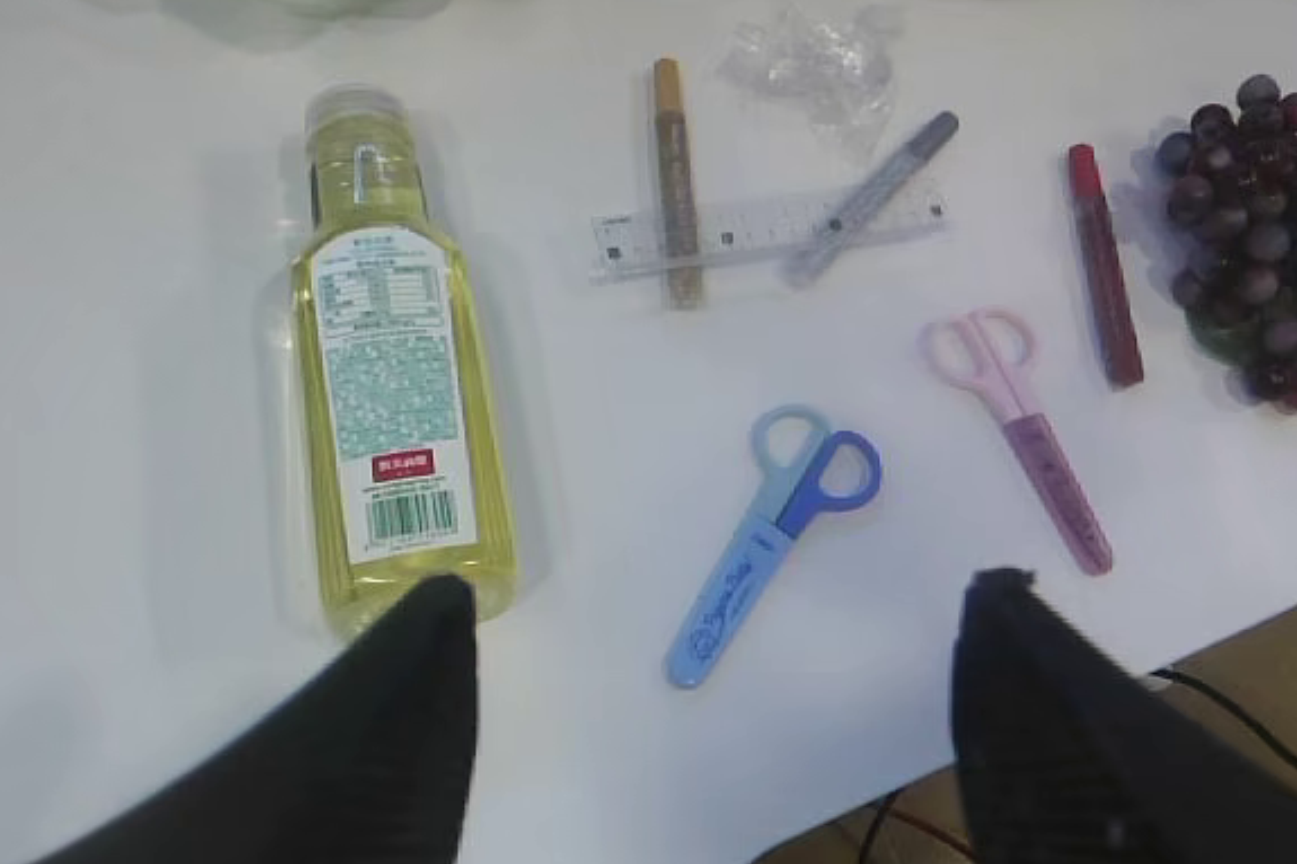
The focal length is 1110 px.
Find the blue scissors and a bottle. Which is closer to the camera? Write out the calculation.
Blue scissors: pixel (795, 497), depth ≈ 42.3 cm
Bottle: pixel (409, 483), depth ≈ 34.0 cm
Compare the depths: 34.0 < 42.3
Closer: bottle
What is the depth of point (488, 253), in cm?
45.7
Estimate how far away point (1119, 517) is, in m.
0.454
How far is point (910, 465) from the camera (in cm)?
44.6
